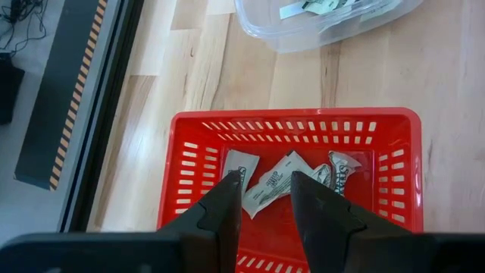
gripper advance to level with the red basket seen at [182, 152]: 7 cm
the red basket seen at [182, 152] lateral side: left
